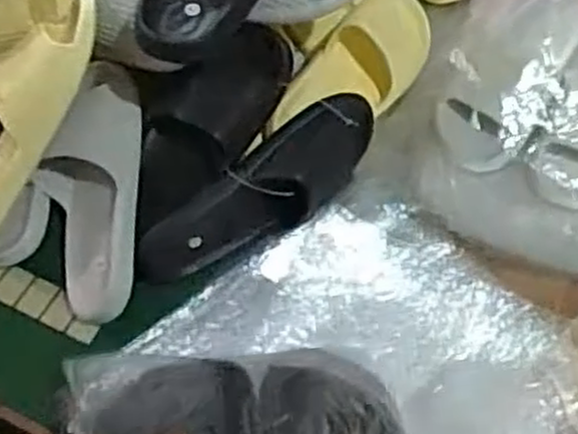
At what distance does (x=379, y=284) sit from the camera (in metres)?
0.771

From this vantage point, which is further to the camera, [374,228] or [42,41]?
[374,228]

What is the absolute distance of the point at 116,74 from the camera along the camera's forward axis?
2.500 feet

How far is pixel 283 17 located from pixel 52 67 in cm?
22.0

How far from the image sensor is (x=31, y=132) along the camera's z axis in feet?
2.374

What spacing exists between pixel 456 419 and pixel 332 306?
0.156 meters

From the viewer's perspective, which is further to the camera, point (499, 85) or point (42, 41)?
point (499, 85)

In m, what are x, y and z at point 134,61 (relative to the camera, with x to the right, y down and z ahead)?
(-0.150, -0.151, 0.766)

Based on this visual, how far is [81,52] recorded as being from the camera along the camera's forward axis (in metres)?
0.711

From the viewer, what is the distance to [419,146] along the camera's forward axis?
2.753 ft

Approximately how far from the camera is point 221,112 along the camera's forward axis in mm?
730

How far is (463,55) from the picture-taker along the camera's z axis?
837mm

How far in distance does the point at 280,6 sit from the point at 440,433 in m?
0.427

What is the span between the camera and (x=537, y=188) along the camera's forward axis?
799 millimetres

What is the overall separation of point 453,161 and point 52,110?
0.404 metres

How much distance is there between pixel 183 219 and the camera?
29.29 inches

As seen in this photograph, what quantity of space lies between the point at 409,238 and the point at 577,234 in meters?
0.172

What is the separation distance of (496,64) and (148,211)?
0.395 metres

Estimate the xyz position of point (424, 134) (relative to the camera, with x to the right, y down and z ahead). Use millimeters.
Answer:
(147, -89, 842)

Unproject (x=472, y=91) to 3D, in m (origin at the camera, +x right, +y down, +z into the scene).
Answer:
(0.197, -0.134, 0.828)
